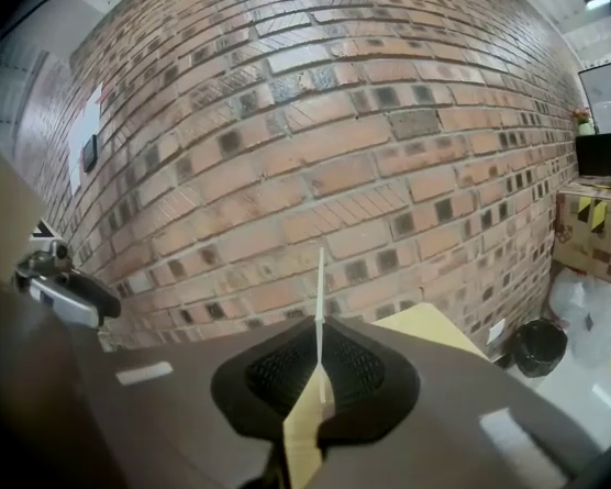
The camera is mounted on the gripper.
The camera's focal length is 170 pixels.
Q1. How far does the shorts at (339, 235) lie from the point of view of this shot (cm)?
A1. not in the image

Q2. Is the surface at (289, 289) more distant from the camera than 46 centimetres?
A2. no

